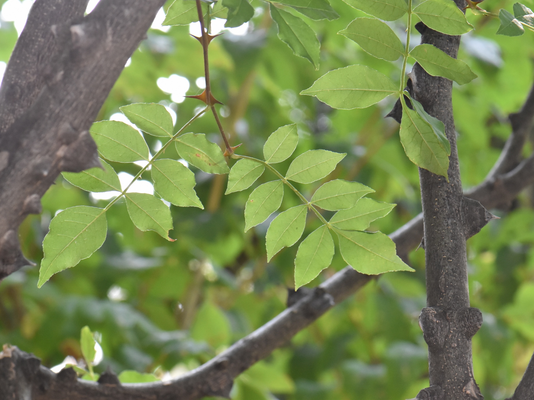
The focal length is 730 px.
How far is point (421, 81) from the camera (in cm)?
41.8
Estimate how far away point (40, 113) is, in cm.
31.5
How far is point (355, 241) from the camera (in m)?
0.411
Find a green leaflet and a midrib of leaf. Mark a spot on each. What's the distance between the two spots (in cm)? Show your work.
Green leaflet: pixel (351, 88), depth: about 39.4 cm
Midrib of leaf: pixel (73, 238), depth: about 40.7 cm
Gap across the image: about 17.5 cm
Depth gap = 40.7 - 39.4 = 1.3 cm
Straight-line distance = sqrt(gap across the image^2 + depth gap^2) = sqrt(17.5^2 + 1.3^2) = 17.5 cm
